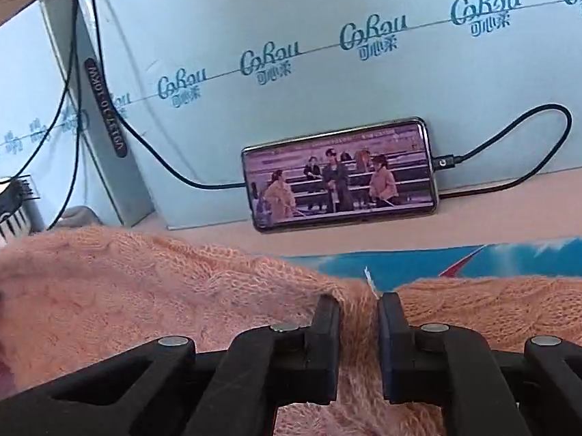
- will need to grip the phone at <362, 174>, how wide is it
- 7.2 cm
- What's the depth to the phone at <362, 174>?
- 40.0 cm
